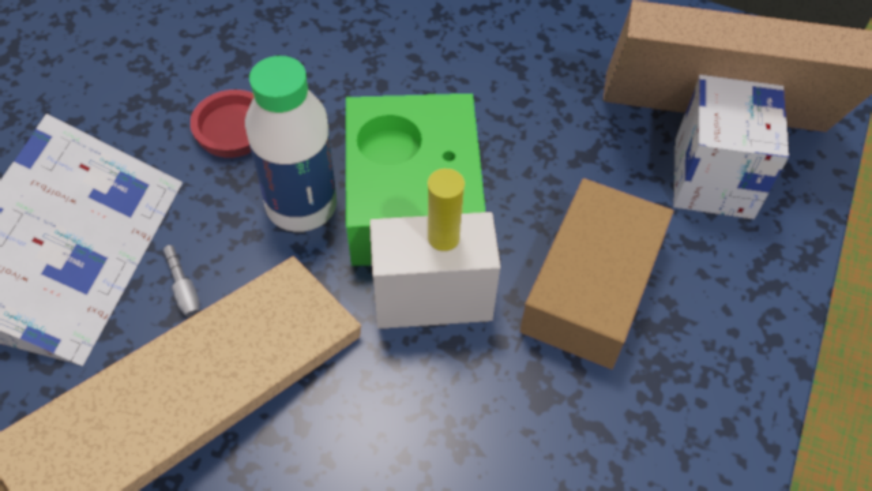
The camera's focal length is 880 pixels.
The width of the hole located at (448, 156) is 0.3 inches.
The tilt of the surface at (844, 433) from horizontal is 0°.
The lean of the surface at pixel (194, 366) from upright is 82°.
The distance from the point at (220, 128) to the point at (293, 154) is 5.0 inches.
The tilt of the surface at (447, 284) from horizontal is 90°.
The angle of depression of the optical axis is 57°.
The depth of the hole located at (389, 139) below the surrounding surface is 0.6 inches.
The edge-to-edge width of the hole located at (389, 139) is 1.6 inches.
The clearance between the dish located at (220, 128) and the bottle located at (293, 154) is 1.2 inches.
